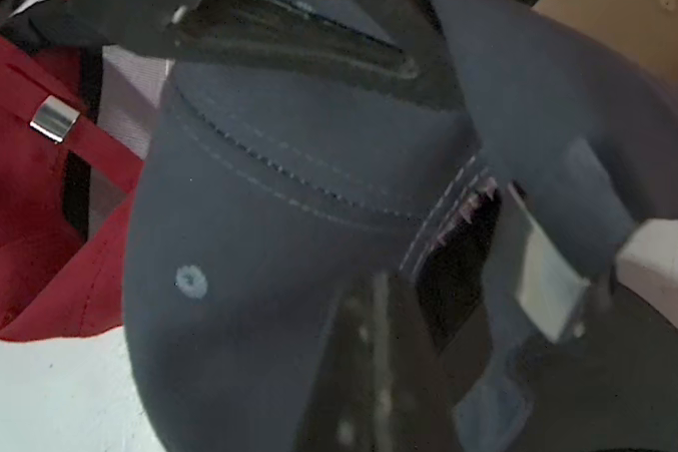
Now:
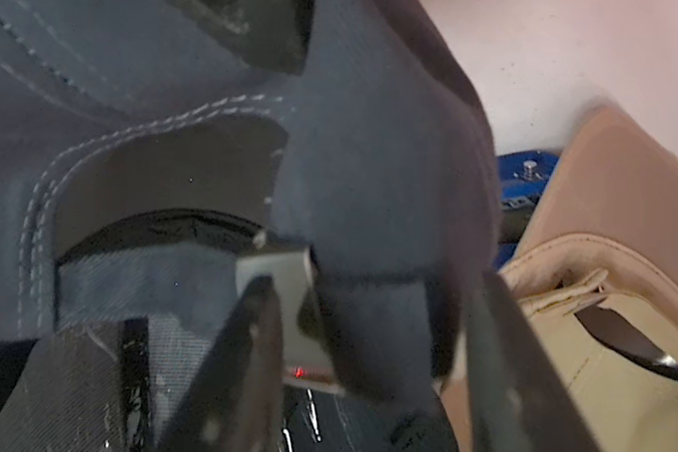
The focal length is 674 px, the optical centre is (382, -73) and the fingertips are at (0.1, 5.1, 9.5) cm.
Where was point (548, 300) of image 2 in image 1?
out of view
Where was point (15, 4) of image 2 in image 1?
[279, 147]
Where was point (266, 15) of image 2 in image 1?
[420, 43]
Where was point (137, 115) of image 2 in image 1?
[406, 213]
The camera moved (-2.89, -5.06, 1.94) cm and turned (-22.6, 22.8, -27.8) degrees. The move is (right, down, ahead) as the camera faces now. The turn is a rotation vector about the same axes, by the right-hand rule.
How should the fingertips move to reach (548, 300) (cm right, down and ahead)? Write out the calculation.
Match in image 1: out of view, so can't triangulate
Depth by eye ≈ 31.0 cm
Right of the camera ≈ 7.7 cm
Down from the camera ≈ 16.0 cm
Offset = (right, down, depth) - fingertips = (7.7, 16.0, 31.0) - (0.1, 5.1, 9.5) = (7.6, 10.9, 21.5) cm
Is that point where the fingertips would close? no
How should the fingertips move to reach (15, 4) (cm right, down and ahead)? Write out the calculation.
Match in image 1: (279, 147)
Lens distortion: small
Corrected for the turn = (279, 147) rotated by (22.6, -22.8, 27.8) degrees = (-56, -261)
Parallax in y = -261 - 4 = -265 px
Pixels from centre = -261 - (-73) = -188 px
Depth = (focal length · move down - pixels from centre · move ahead) / parallax = (674 · (-5.06) - (-188) · 1.94) / (-265) = (-3410.44 - (-364.72)) / (-265) = -3045.72 / (-265) = 11.5 cm
Right of the camera = (x - centre x) · depth / focal length = (15 - 382) · 11.5 / 674 = -6.3 cm
Down from the camera = (y - centre y) · depth / focal length = (4 - (-73)) · 11.5 / 674 = 1.3 cm
Offset = (right, down, depth) - fingertips = (-6.3, 1.3, 11.5) - (0.1, 5.1, 9.5) = (-6.4, -3.8, 2.0) cm
Is that point where the fingertips would close? no
